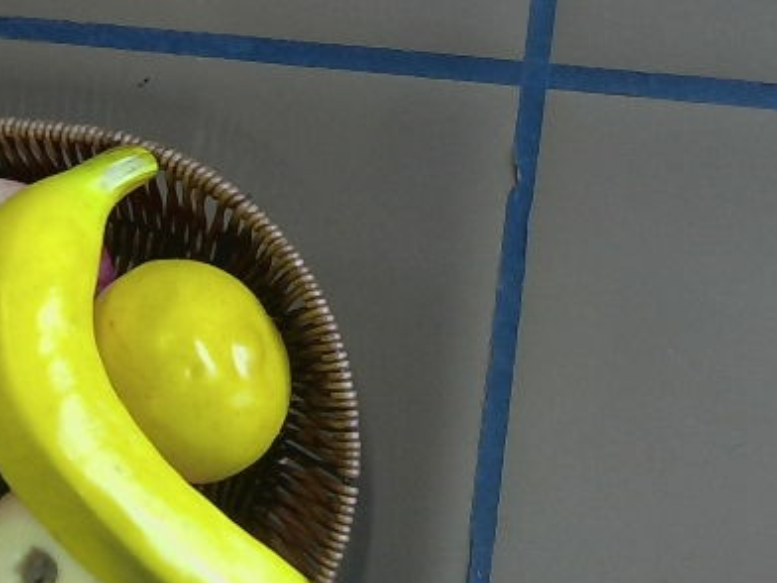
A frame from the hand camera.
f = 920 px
[request] I want to know how far the round yellow fruit at 195,355 is from the camera. Tell me briefly.
[reply] That's 0.290 meters.
[request] I want to know how far the shallow oval brown wicker basket is from the camera. Tell me briefly.
[reply] That's 0.340 meters.
[request] Not the length, the width: how wide is the round yellow fruit at 195,355? Tell me briefly.
[reply] Roughly 0.055 meters.
